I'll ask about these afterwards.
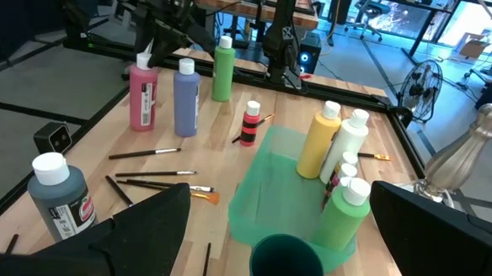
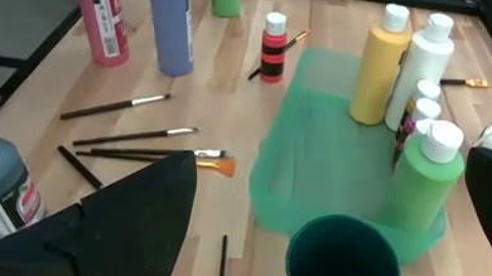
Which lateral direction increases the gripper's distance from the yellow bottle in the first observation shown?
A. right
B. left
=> B
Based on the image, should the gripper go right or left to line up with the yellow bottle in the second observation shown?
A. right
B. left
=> A
